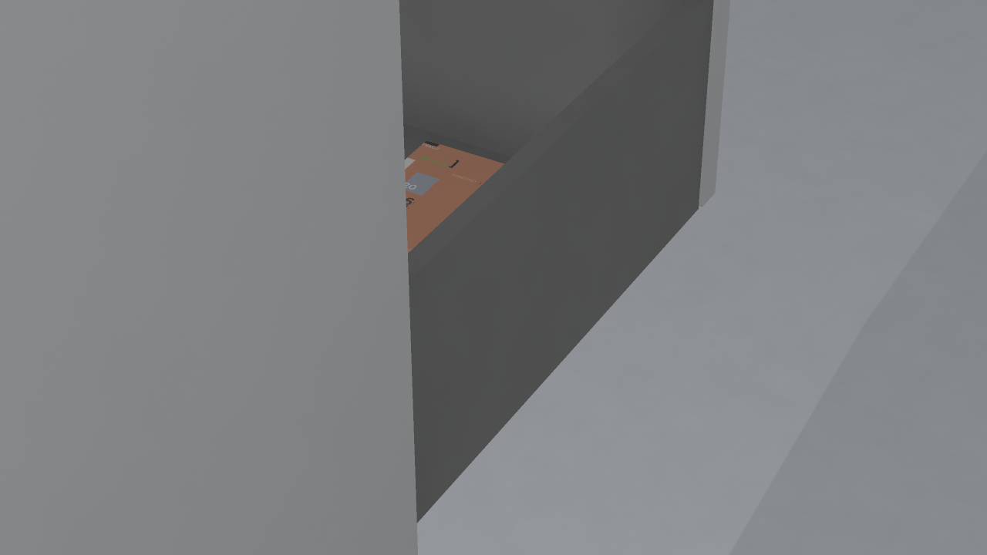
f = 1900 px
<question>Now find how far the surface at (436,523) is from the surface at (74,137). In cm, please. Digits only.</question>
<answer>199.9</answer>
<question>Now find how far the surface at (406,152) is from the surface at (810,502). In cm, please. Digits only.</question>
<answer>166.2</answer>
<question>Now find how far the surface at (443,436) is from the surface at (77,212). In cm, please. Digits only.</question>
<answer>25.6</answer>
